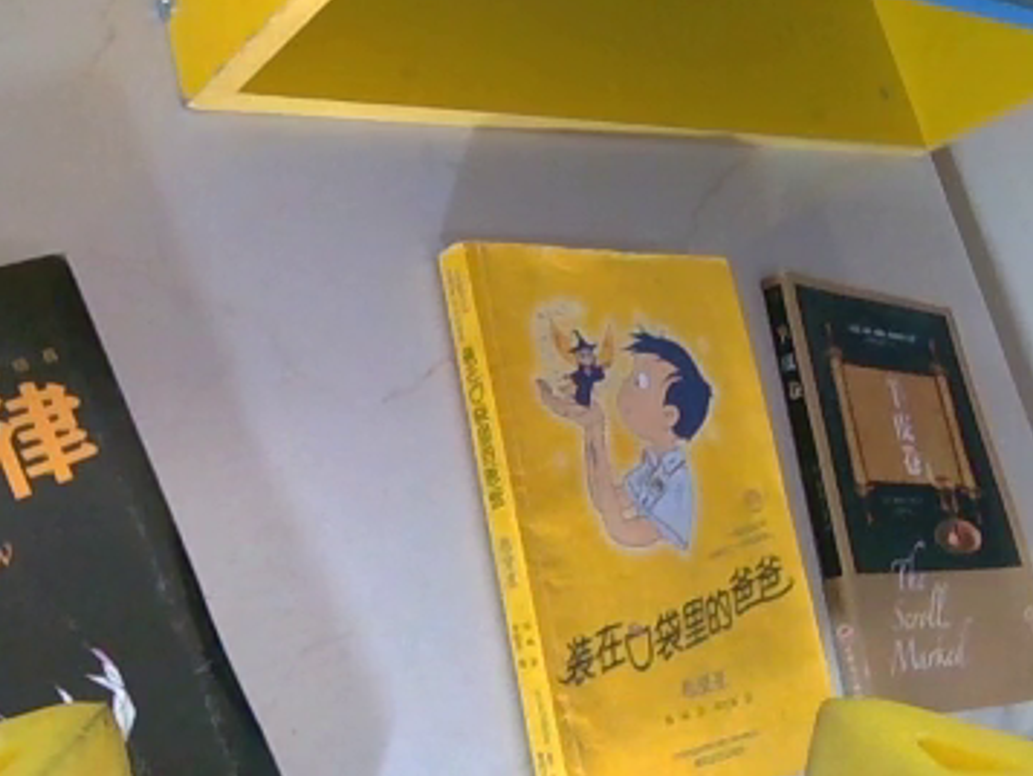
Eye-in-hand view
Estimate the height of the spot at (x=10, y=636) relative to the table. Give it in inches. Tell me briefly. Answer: Relative to the table, the height of the spot at (x=10, y=636) is 0.7 inches.
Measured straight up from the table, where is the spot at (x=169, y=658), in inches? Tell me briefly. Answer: The spot at (x=169, y=658) is 0.7 inches above the table.
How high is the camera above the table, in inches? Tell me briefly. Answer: The lens's height over the table is 12.1 inches.
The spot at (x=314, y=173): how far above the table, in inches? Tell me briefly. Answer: Measured up from the table, the spot at (x=314, y=173) is at 0.0 inches.
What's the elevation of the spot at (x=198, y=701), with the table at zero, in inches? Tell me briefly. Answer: The spot at (x=198, y=701) is 0.7 inches above the table.
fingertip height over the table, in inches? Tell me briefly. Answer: To bring its tips level with the table, the hand must descend 9.0 inches.
